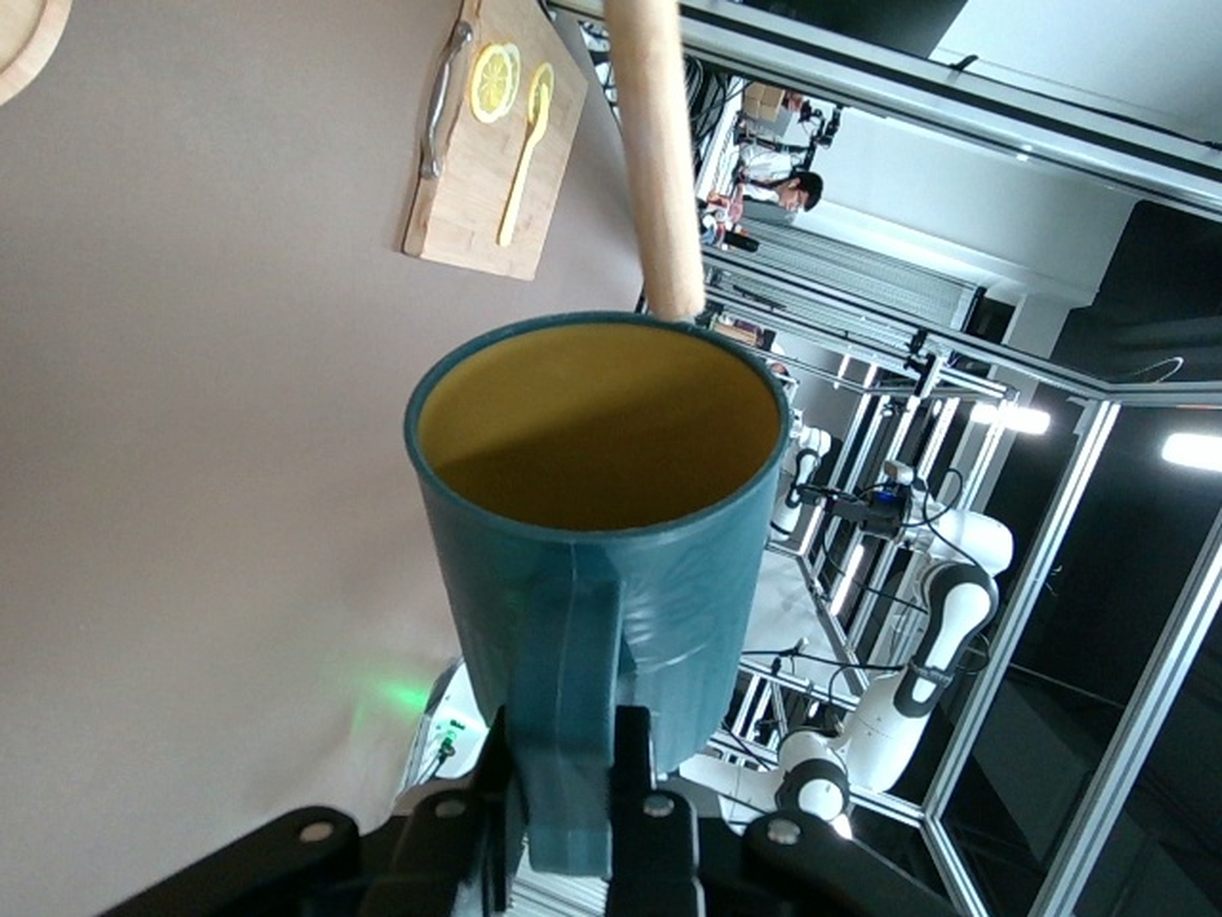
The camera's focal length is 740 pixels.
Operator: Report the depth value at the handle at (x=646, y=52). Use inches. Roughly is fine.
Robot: about 8 in
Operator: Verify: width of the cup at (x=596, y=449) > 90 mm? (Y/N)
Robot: N
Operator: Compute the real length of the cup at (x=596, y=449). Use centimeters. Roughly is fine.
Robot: about 11 cm
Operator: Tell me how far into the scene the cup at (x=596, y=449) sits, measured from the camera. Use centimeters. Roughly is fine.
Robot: about 19 cm
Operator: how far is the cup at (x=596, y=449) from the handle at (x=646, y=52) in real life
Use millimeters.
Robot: about 111 mm
